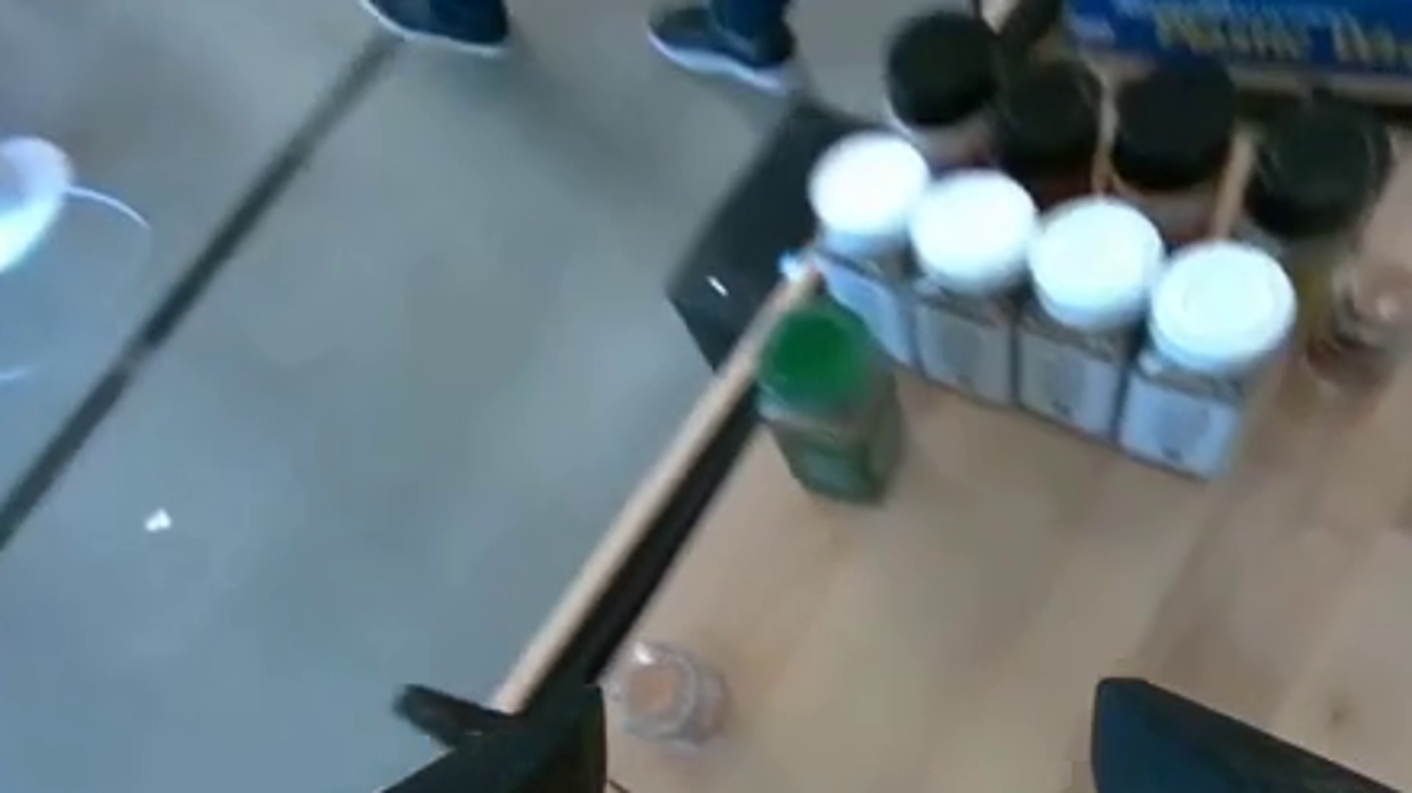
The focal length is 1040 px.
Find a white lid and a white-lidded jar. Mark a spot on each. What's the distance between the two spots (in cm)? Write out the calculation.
White lid: at (977, 210), depth ≈ 38.1 cm
White-lidded jar: at (1099, 252), depth ≈ 36.5 cm
Gap in the image plane ≈ 4.4 cm
Depth gap = 38.1 - 36.5 = 1.6 cm
Straight-line distance = √(gap in the image plane² + depth gap²) = √(4.4² + 1.6²) = 4.7 cm
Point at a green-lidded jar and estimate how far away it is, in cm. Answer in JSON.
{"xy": [826, 380], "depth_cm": 37.7}
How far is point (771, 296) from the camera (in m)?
0.91
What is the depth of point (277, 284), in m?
1.76
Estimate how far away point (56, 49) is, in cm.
213.1
